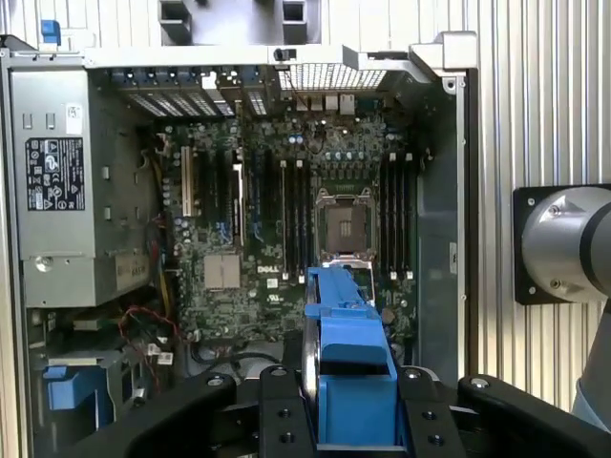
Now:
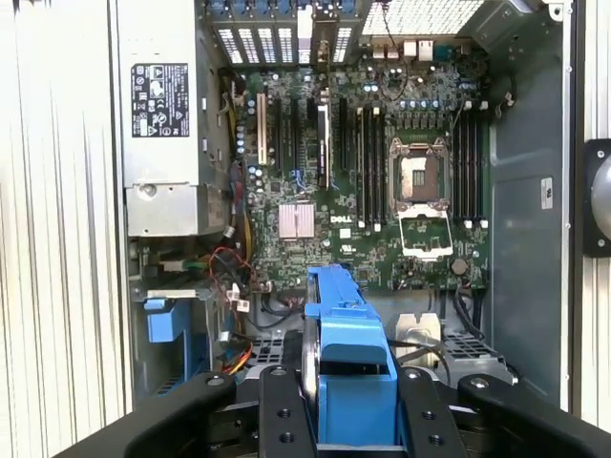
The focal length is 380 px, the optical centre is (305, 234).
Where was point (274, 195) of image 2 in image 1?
[201, 245]
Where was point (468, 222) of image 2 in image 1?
[393, 274]
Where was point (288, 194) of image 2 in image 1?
[215, 244]
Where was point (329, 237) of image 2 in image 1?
[257, 286]
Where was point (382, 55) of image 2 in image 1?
[305, 108]
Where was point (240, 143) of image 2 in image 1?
[166, 195]
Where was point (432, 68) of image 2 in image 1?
[357, 119]
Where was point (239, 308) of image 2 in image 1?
[160, 361]
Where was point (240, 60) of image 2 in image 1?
[163, 114]
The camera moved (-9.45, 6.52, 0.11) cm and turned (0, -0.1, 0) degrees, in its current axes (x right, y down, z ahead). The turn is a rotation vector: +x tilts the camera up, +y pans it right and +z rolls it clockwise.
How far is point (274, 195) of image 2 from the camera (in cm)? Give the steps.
Same point in image 1: (201, 245)
Lens distortion: small
Corrected for the turn = (201, 245) rotated by (0, 0.1, 0) degrees = (202, 245)
Parallax in x = 202 - 274 = -72 px
Pixels from centre = 202 - 305 = -103 px
Depth = (focal length * move right - pixels from centre * move ahead) / parallax = (380 * (-9.45) - (-103) * 0.11) / (-72) = (-3591 - (-11.33)) / (-72) = -3579.67 / (-72) = 49.7 cm
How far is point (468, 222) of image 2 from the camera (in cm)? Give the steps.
Same point in image 1: (393, 274)
Lens distortion: small
Corrected for the turn = (393, 274) rotated by (0, 0.1, 0) degrees = (394, 274)
Parallax in x = 394 - 468 = -74 px
Pixels from centre = 394 - 305 = 89 px
Depth = (focal length * move right - pixels from centre * move ahead) / parallax = (380 * (-9.45) - 89 * 0.11) / (-74) = (-3591 - 9.79) / (-74) = -3600.79 / (-74) = 48.7 cm
